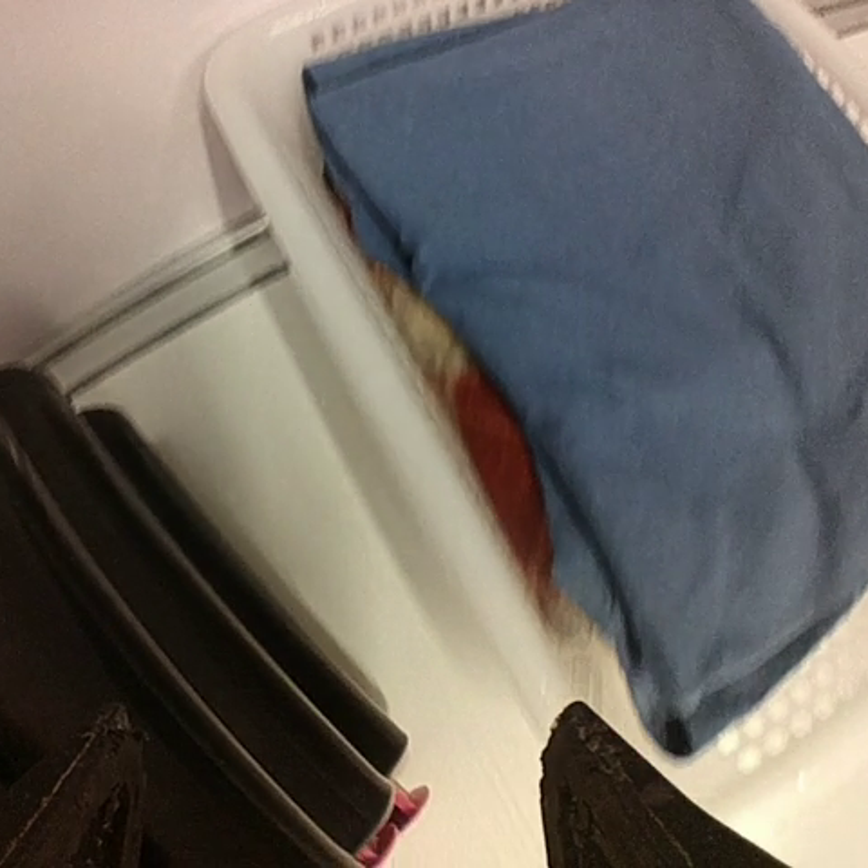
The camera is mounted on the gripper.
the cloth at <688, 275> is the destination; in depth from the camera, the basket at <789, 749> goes farther
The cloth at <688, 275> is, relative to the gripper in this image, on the right.
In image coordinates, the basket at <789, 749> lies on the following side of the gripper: right.
